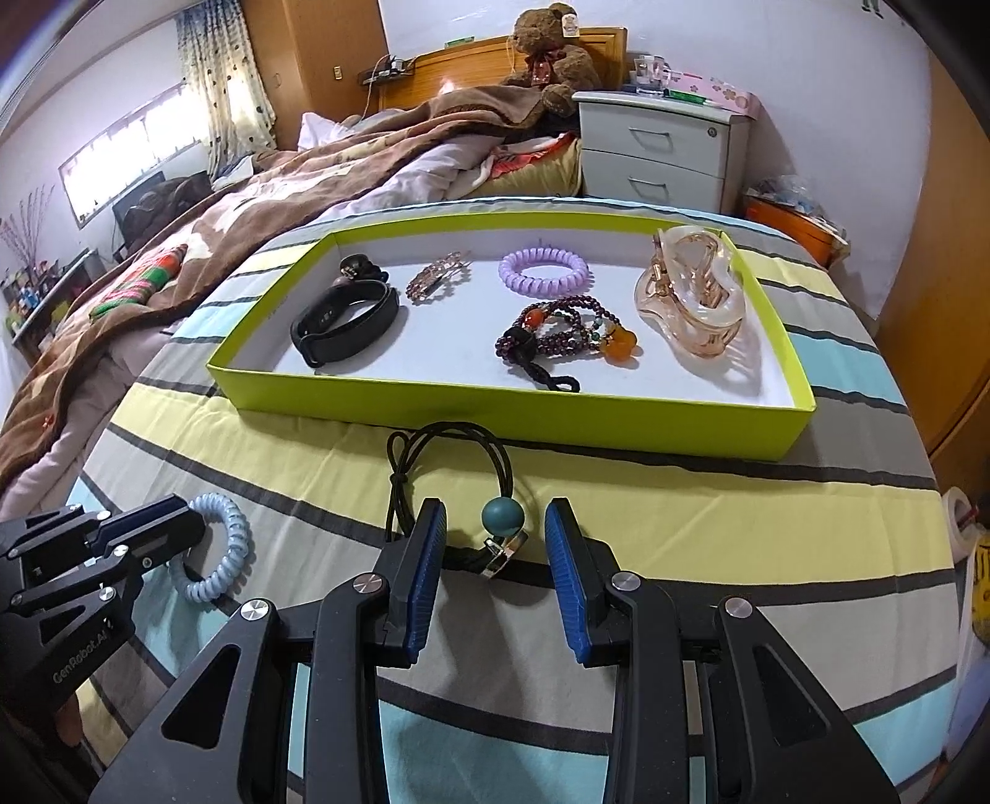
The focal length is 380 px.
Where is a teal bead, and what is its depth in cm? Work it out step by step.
Location: (503, 517)
Endpoints: (481, 517), (524, 517)
Apparent span = 524 - 481 = 43 px
Actual span: about 1.3 cm
Depth = focal length * actual span / apparent span = 380 * 1.3 / 43 = 11.5 cm
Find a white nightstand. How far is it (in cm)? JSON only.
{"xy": [648, 149], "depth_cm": 69.7}
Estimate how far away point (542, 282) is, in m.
0.201
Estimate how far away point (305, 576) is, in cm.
12.2
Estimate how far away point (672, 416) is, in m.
0.116
